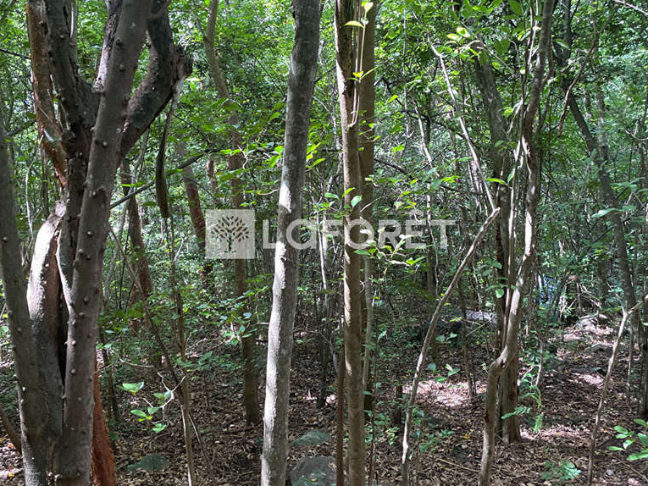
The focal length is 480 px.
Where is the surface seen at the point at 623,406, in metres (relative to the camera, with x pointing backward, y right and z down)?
(-5.48, 3.43, 1.87)

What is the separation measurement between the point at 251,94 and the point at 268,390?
4.59 m

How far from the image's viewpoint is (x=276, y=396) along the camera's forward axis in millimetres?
1602

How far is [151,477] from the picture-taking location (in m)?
4.62

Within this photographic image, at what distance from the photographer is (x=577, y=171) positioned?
793 cm

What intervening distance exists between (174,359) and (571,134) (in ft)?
21.1

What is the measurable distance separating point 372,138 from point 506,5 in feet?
8.33

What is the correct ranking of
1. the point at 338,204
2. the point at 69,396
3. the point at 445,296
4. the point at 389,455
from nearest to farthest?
the point at 69,396
the point at 445,296
the point at 338,204
the point at 389,455

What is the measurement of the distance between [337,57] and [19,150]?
4.16 m

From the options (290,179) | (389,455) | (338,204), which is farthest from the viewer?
(389,455)

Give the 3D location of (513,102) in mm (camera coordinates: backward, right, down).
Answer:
(-4087, 1635, -1217)

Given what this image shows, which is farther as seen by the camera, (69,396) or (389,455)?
(389,455)

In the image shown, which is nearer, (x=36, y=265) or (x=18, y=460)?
(x=36, y=265)

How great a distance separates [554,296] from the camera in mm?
6711

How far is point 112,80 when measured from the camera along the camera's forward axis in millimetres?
1174

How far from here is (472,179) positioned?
4.36 meters

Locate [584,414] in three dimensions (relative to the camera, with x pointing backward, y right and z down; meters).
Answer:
(-5.49, 2.99, 1.96)

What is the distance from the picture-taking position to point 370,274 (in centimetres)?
268

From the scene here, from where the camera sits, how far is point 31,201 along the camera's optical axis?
5.09 metres

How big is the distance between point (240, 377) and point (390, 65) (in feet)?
15.4

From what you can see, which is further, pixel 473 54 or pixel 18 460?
pixel 18 460

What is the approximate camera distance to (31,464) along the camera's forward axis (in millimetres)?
1380

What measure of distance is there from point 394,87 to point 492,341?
2.96 m
